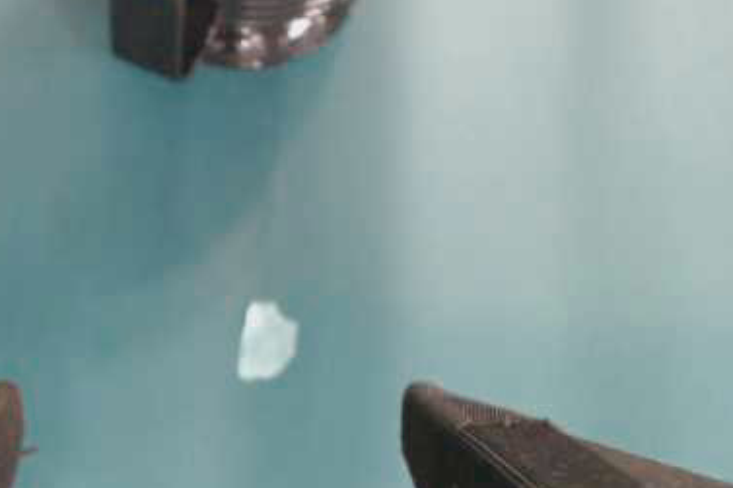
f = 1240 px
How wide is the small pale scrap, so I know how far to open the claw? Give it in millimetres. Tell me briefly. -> roughly 13 mm
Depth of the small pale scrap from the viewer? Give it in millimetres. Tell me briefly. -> Roughly 275 mm from the viewpoint.
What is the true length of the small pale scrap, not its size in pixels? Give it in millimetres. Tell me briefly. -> About 18 mm, I think.
